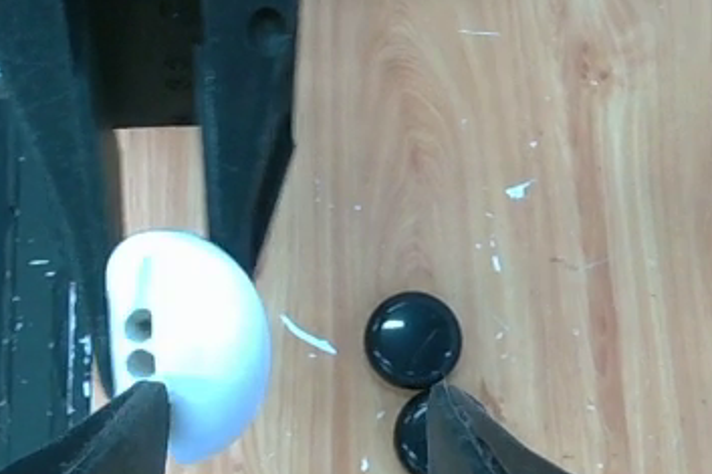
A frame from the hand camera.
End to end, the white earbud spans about 4.9 cm.
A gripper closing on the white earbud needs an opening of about 3.3 cm.
